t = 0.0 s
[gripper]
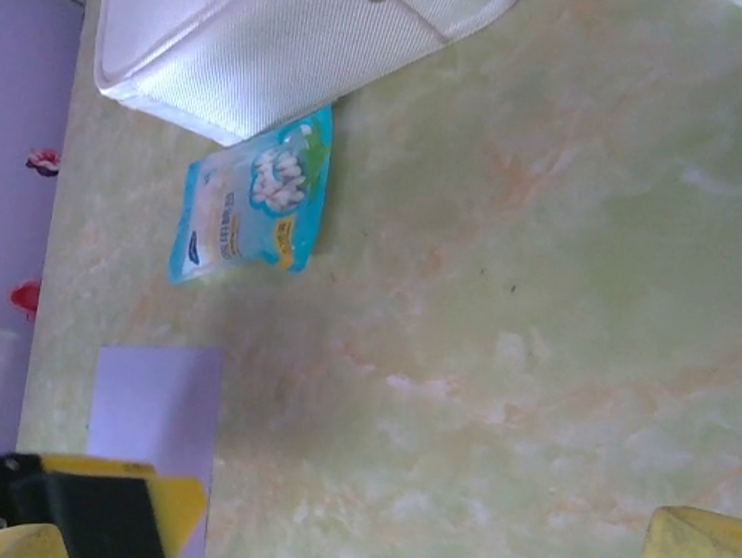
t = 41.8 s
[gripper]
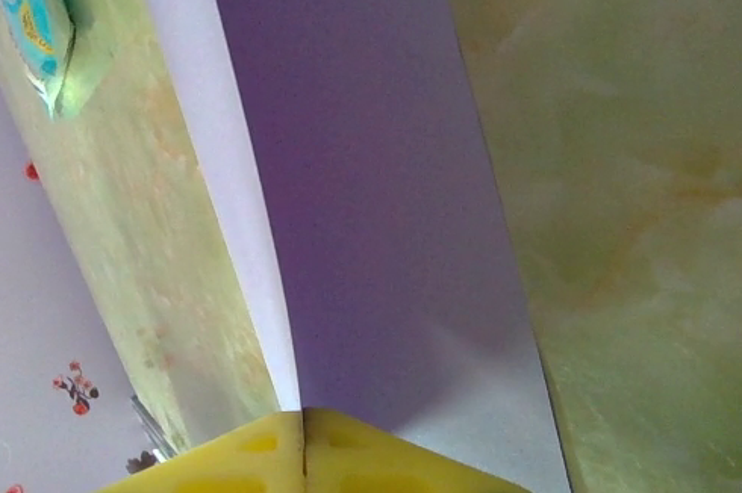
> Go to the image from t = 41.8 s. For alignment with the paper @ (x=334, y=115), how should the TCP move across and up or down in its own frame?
Right 0.5 cm; up 4.6 cm.
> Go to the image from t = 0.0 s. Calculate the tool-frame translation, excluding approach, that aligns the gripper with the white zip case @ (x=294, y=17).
Left 2.3 cm; up 8.5 cm.
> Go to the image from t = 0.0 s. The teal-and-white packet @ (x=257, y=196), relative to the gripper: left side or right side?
Left.
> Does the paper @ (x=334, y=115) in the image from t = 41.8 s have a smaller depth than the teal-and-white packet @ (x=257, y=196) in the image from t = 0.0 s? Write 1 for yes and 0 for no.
1
